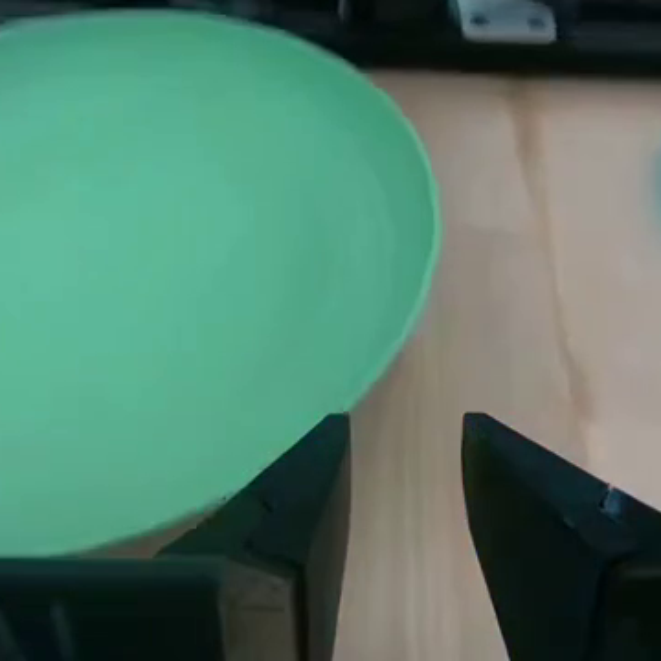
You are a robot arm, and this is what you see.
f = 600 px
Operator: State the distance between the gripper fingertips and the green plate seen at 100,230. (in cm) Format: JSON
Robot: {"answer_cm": 18.8}
